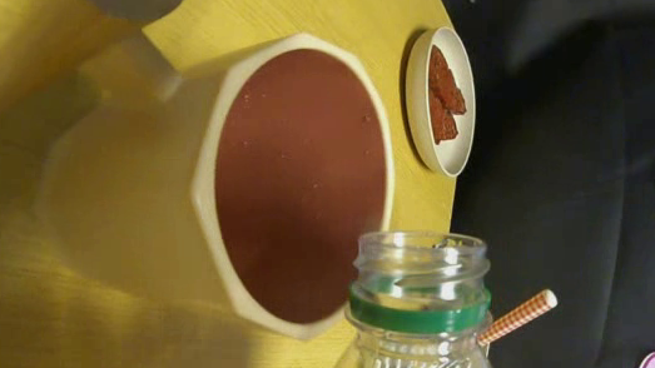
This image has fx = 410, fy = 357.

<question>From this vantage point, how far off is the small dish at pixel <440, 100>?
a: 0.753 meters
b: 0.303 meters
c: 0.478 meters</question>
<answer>c</answer>
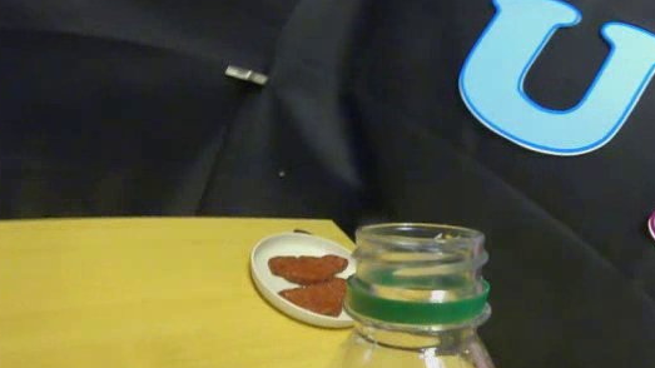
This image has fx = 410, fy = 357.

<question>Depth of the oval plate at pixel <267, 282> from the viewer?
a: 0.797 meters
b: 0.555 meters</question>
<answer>b</answer>
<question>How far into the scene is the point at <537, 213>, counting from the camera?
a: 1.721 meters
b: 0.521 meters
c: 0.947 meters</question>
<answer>b</answer>
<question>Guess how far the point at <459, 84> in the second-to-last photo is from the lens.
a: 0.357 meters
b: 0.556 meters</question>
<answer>b</answer>
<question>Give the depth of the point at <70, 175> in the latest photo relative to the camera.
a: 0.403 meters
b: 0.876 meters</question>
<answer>b</answer>
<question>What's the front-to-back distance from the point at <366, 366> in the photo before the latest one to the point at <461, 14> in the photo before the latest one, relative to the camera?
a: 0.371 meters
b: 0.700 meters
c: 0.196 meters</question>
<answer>b</answer>
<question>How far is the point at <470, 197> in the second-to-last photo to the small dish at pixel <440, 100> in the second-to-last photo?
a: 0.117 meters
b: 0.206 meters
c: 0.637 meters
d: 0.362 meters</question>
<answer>b</answer>
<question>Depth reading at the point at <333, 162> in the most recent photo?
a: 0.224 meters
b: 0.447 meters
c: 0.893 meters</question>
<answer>c</answer>
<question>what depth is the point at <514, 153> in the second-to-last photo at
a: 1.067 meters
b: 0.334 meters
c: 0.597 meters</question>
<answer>c</answer>
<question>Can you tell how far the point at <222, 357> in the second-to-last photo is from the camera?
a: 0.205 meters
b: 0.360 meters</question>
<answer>a</answer>
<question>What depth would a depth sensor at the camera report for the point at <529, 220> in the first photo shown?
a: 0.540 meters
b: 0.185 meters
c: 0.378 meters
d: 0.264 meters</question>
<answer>a</answer>
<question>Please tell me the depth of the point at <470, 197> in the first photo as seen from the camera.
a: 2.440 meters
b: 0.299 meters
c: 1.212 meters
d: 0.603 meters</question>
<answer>d</answer>
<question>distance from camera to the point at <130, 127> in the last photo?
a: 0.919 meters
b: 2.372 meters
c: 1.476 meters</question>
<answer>a</answer>
